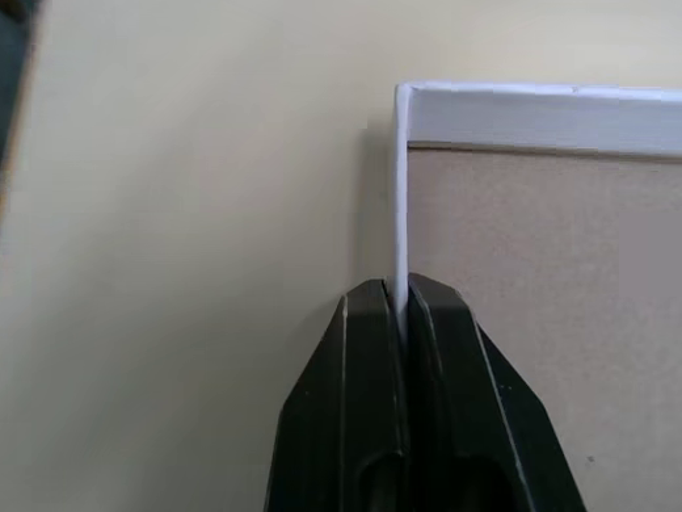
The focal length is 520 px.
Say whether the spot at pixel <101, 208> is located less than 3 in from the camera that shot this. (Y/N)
N.
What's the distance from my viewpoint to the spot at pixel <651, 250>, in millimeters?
Approximately 107 mm.
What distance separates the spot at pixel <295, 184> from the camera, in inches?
Roughly 4.6 in from the viewpoint.
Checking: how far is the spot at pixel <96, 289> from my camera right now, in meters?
0.108 m or so.
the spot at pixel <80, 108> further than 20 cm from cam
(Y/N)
N.
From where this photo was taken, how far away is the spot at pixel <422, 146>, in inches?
The camera is 4.5 in from the spot at pixel <422, 146>.
